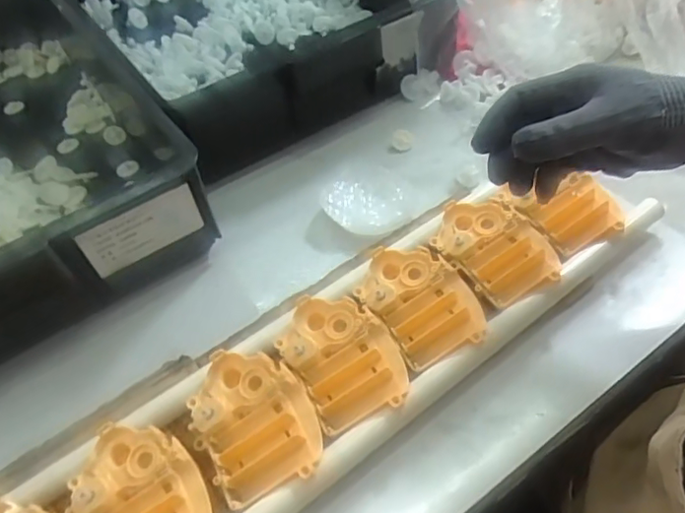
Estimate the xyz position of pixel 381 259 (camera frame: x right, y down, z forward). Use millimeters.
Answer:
(31, 2, 444)

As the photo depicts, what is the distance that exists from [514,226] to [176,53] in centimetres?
49.6

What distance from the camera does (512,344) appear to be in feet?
1.332

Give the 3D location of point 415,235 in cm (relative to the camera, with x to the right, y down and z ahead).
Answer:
(6.0, -1.7, 46.6)

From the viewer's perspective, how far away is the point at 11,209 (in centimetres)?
57.5

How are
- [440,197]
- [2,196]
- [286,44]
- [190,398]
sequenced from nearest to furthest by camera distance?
[190,398]
[440,197]
[2,196]
[286,44]

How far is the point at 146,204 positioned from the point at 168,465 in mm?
191

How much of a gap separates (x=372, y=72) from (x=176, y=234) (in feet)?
0.843

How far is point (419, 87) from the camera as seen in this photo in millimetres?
629

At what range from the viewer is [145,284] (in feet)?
1.574

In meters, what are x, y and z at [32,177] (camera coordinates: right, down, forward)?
(-0.316, -0.080, 0.603)

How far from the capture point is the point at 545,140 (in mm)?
334

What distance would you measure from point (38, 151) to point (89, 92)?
0.496 feet

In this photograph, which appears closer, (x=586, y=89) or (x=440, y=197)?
(x=586, y=89)

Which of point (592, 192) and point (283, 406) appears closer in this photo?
point (283, 406)

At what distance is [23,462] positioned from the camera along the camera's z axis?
1.308 feet

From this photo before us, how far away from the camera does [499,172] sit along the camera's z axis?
14.66 inches

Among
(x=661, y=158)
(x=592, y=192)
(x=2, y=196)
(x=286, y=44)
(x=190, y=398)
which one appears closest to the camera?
(x=661, y=158)

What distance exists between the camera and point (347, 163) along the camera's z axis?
55.9 cm

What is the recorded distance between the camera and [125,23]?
80.9 centimetres

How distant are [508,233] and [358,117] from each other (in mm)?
238

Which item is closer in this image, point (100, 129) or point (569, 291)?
point (569, 291)

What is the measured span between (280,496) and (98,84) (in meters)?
0.558
